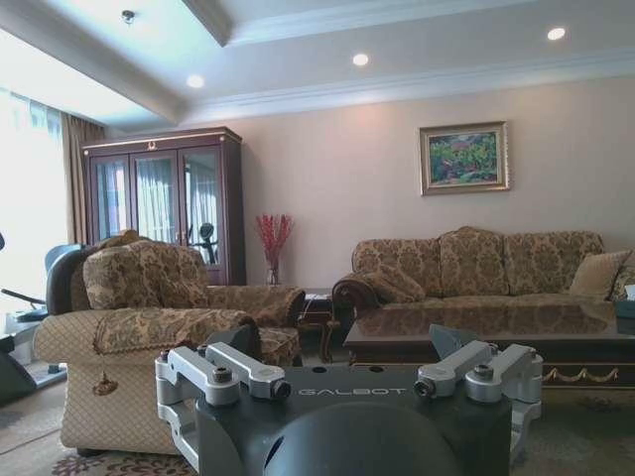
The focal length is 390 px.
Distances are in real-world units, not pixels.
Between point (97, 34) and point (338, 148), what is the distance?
2.145m

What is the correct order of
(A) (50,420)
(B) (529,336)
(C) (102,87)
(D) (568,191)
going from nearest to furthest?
(B) (529,336) < (A) (50,420) < (C) (102,87) < (D) (568,191)

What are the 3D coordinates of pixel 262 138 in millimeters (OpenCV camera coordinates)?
(-572, -1072, 3972)

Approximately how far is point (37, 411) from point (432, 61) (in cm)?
391.6

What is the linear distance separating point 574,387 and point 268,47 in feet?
9.712

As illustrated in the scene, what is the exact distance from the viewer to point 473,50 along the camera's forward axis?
3.254 m

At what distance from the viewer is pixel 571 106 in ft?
11.302

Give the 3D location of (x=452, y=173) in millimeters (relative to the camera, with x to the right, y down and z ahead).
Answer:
(1249, -658, 3628)

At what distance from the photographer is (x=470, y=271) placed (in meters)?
3.289

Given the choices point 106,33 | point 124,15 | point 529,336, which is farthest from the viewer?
point 106,33

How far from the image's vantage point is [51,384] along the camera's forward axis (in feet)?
9.152

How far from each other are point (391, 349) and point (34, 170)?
3.618m

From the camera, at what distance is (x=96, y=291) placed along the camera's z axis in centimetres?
171.0

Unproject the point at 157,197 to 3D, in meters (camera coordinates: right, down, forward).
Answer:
(-1.562, -0.444, 3.773)

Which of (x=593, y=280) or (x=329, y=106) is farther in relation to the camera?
(x=329, y=106)

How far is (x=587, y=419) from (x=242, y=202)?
320.7cm

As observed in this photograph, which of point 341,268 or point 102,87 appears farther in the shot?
point 341,268

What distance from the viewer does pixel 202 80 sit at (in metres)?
3.616

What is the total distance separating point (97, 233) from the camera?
3.865 m

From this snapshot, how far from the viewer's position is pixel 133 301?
1.789 metres

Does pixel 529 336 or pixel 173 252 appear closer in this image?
pixel 529 336

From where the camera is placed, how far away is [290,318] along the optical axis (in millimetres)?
2348

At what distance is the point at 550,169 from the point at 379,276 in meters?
1.910
